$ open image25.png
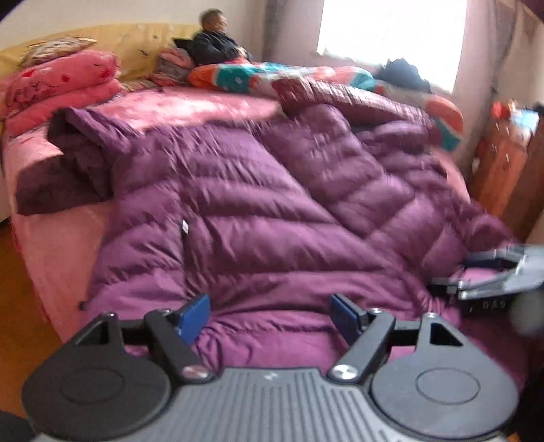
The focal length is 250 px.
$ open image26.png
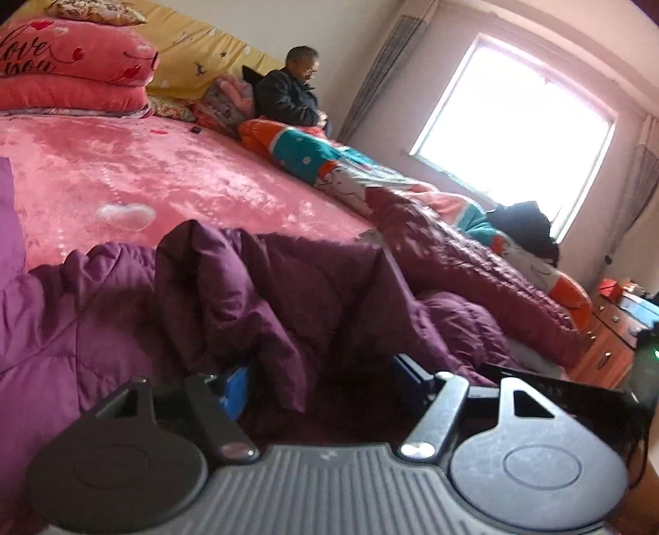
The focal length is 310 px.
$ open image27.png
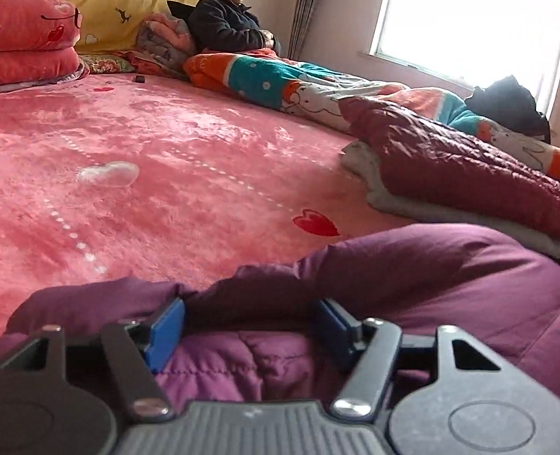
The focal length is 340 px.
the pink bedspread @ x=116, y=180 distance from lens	35 cm
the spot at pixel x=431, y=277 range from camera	16 cm
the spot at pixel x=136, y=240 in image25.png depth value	17 cm
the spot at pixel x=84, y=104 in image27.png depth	66 cm
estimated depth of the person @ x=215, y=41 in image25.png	124 cm
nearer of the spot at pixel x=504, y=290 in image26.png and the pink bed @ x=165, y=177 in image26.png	the spot at pixel x=504, y=290 in image26.png
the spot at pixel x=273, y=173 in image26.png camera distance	81 cm
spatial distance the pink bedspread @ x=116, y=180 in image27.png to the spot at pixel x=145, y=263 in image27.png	16 cm
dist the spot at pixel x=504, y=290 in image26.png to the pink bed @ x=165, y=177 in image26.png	57 cm
